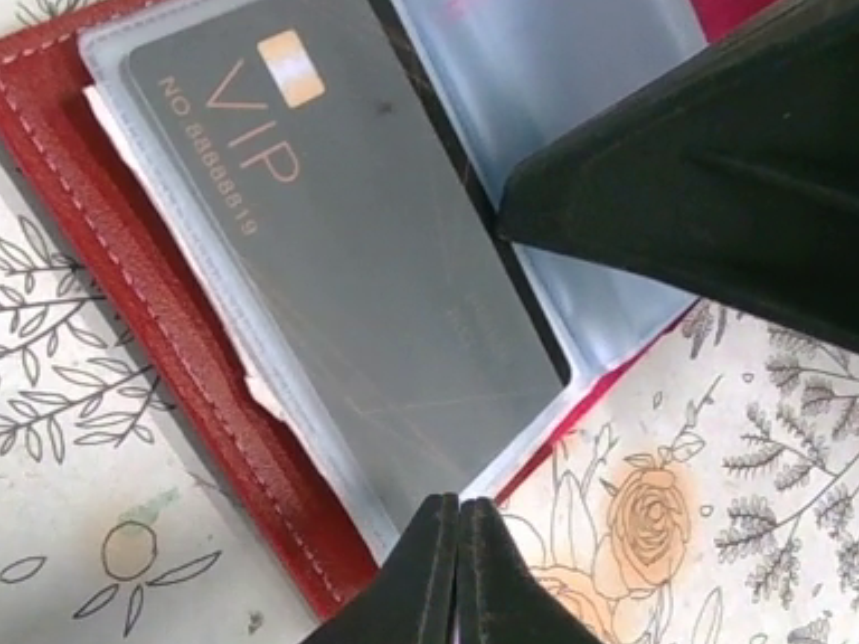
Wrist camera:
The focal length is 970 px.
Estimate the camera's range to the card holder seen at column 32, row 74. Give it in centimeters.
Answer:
Around 13.0cm
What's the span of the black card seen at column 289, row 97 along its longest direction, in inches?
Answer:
Around 3.3in
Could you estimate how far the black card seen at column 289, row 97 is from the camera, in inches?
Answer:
Around 5.9in
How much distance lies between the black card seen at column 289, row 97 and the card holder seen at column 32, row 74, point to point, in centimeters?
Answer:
Around 3.7cm
